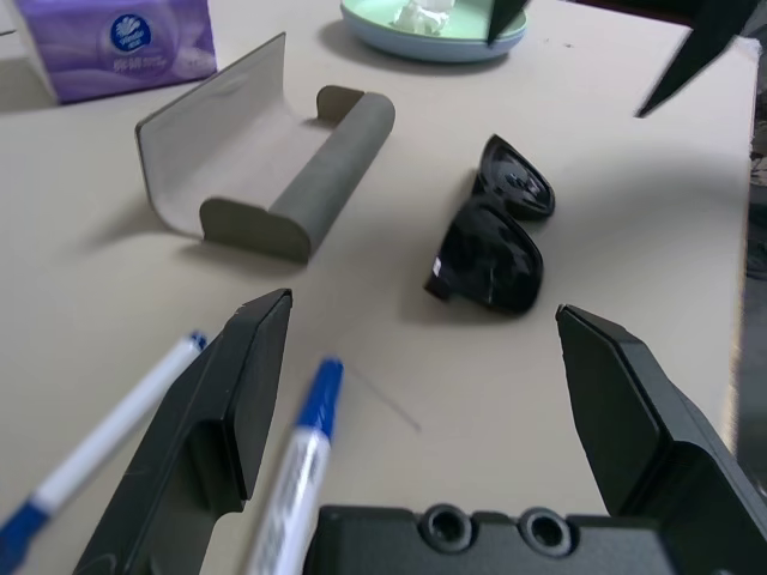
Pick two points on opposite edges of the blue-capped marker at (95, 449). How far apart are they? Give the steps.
Real size ≈ 1.0 cm
Opposite edges: (84, 440), (107, 459)
Apparent size = √((107 - 84)² + (459 - 440)²) = 30 px
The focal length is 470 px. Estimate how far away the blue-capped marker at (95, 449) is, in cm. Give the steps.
Distance = focal length × real size / apparent size = 470 × 1.0 / 30 = 15.7 cm
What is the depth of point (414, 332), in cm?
21.9
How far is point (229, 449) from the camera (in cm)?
7.9
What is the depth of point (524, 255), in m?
0.242
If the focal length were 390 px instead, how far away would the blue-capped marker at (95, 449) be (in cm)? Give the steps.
Distance = focal length × real size / apparent size = 390 × 1.0 / 30 = 13.0 cm
